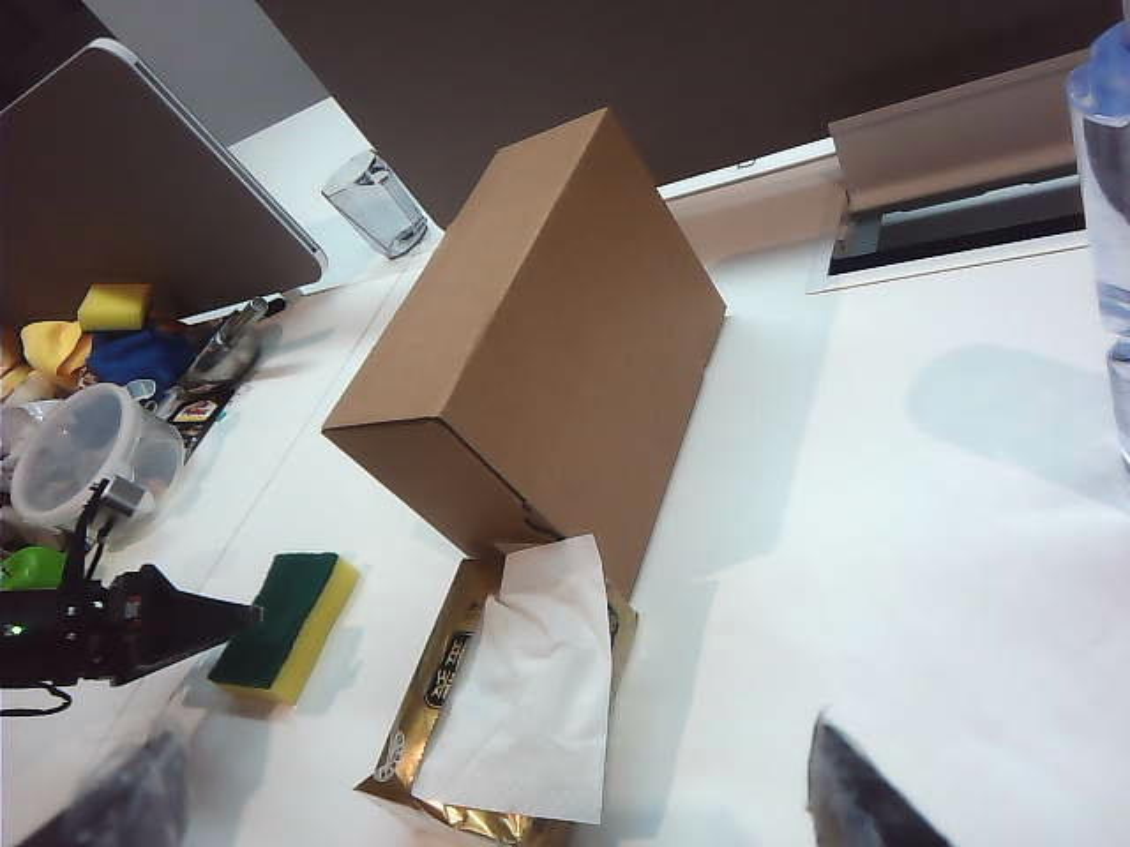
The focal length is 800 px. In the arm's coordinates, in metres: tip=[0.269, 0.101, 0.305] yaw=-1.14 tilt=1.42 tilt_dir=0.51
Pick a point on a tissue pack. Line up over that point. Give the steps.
Tissue pack: pixel (477, 581)
Going straight down, the gripper lands: below the image
Error right in the image ≈ -0.174 m
Error up in the image ≈ 0.228 m
Image right, in the arm's axes = (cos(yaw), sin(yaw)) = (cos(-1.14), sin(-1.14)) = (0.418, -0.909)
Image up, in the arm's axes = (-sin(yaw), cos(yaw)) = (0.909, 0.418)
Move = error right × image right + error up × image up = -0.174 × (0.418, -0.909) + 0.228 × (0.909, 0.418) = (0.135, 0.253) m
New position = tip + move = (0.269, 0.101) + (0.135, 0.253) = (0.404, 0.354) m
Length of the move = √(0.135² + 0.253²) = 0.287 m
Lined up already (within 0.02 m)? 0.287 ≥ 0.02, so no
